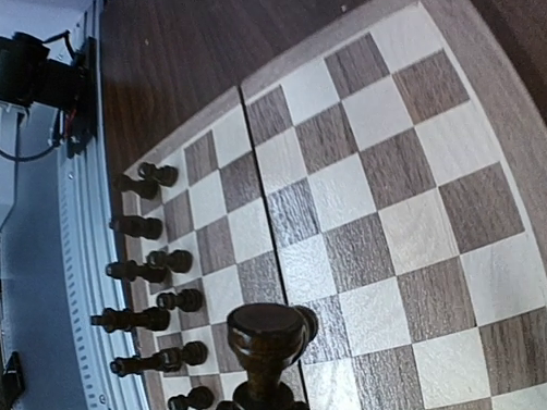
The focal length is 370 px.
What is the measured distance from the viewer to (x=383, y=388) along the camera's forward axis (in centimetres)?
14.6

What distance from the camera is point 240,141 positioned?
222mm

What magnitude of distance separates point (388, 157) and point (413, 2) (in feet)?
0.286

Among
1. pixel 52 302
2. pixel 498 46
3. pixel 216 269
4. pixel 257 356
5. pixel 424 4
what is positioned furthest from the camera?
pixel 52 302

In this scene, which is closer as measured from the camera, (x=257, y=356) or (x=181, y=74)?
(x=257, y=356)

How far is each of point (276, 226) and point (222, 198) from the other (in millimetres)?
45

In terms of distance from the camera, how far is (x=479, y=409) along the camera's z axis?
120 mm

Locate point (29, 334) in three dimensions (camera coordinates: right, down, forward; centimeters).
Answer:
(-38.9, 20.4, 47.6)

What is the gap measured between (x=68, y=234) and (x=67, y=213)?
29 millimetres

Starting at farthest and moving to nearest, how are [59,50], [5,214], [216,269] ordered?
[5,214]
[59,50]
[216,269]

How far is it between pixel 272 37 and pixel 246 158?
105 millimetres

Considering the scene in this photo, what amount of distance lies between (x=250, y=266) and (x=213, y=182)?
0.062m

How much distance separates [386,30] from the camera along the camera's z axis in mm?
174

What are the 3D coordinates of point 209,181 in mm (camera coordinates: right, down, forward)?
(-40, -15, 233)

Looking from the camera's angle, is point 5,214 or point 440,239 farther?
point 5,214

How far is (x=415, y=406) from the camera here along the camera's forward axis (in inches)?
5.36

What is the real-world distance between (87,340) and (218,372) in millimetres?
228

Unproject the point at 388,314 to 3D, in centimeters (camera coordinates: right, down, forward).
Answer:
(5.1, 4.8, 15.2)

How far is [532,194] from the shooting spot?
12.4 cm

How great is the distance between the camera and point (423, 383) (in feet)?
0.448

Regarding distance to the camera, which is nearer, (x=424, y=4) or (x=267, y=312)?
(x=267, y=312)

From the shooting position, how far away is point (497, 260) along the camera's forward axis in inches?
5.08

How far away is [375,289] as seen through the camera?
0.158 m
